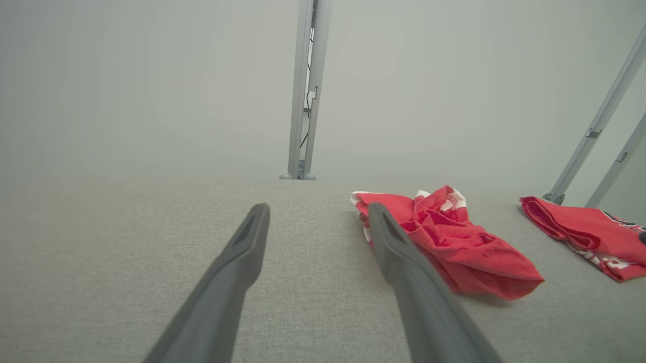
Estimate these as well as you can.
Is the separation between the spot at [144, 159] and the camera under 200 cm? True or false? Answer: true
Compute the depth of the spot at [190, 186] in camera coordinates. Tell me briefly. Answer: 38.6 cm from the camera.
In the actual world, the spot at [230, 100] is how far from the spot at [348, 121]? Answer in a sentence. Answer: I get 32.4 cm.
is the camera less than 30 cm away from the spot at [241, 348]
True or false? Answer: true
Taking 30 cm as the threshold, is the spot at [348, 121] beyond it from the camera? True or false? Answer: true
